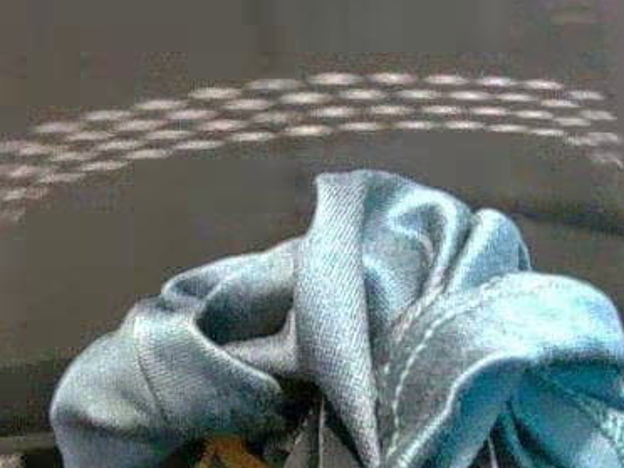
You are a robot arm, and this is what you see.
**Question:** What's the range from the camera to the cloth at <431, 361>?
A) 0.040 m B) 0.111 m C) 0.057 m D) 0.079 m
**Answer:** D) 0.079 m

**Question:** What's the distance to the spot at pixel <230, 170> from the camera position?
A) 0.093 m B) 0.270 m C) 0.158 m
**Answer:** B) 0.270 m

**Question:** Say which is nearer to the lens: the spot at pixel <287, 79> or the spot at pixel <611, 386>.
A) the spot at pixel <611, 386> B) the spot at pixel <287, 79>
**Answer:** A) the spot at pixel <611, 386>

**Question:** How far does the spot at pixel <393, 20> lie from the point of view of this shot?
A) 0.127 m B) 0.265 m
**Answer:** B) 0.265 m

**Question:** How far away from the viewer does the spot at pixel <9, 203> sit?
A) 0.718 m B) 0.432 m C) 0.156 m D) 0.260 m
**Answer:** D) 0.260 m

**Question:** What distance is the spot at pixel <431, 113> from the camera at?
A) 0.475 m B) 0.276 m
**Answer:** B) 0.276 m

